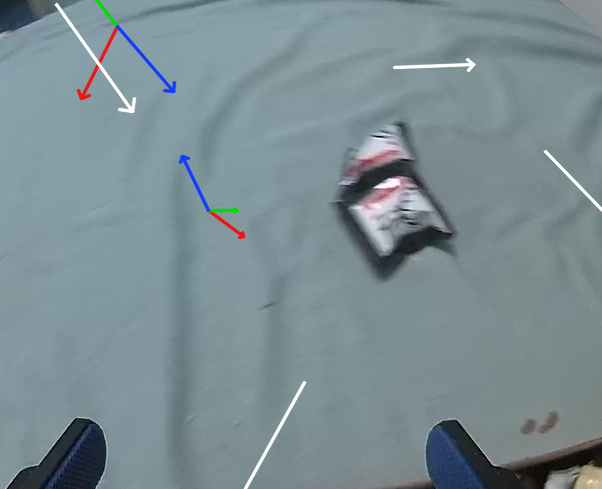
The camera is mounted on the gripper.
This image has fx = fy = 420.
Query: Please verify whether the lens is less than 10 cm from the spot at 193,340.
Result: No
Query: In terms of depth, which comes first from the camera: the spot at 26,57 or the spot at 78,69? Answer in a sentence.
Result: Depth-wise, of the spot at 26,57 and the spot at 78,69, the nearer is the spot at 78,69.
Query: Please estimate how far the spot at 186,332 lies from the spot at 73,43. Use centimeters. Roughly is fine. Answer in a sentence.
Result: Measured in 3D, the distance from the spot at 186,332 to the spot at 73,43 is 55 cm.
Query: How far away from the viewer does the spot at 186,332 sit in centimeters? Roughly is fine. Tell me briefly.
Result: The spot at 186,332 sits 24 cm from the camera.
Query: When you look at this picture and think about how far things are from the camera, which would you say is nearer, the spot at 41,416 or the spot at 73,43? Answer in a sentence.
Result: Between the spot at 41,416 and the spot at 73,43, the one more in the foreground is the spot at 41,416.
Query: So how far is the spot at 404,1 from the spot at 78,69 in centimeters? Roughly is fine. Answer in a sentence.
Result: The spot at 404,1 and the spot at 78,69 are 43 cm apart.
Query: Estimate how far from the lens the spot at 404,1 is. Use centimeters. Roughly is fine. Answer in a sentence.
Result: Seen from the camera, the spot at 404,1 lies at a depth of 49 cm.
